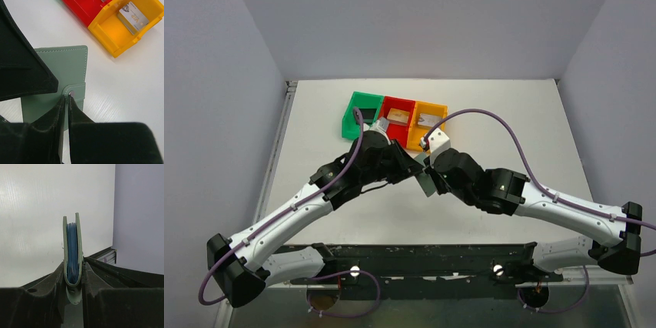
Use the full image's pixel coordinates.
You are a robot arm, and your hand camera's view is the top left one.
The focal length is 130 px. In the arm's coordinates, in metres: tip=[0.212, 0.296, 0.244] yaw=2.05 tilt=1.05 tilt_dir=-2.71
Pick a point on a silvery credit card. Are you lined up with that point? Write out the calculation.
Silvery credit card: pixel (133, 17)
Going straight down, the gripper lands at: (62, 104)
Gap right in the image ≈ 0.210 m
Gap up in the image ≈ 0.258 m
Image right, in the arm's axes = (cos(yaw), sin(yaw)) = (cos(2.05), sin(2.05)) = (-0.461, 0.887)
Image up, in the arm's axes = (-sin(yaw), cos(yaw)) = (-0.887, -0.461)
Move = gap right × image right + gap up × image up = 0.210 × (-0.461, 0.887) + 0.258 × (-0.887, -0.461) = (-0.326, 0.067) m
New position = tip + move = (0.212, 0.296) + (-0.326, 0.067) = (-0.114, 0.363) m
Distance to move = √((-0.326)² + 0.067²) = 0.333 m
Lined up (within 0.02 m)? 0.333 ≥ 0.02, so no
